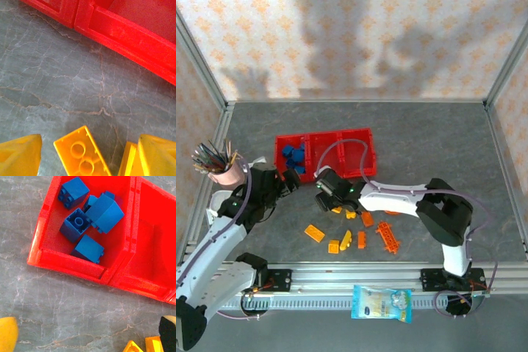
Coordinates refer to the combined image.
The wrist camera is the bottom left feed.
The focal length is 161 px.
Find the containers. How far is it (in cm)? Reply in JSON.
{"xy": [79, 267], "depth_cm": 22.4}
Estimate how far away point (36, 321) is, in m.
0.222
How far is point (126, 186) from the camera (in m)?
0.262
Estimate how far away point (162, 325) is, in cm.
9.0
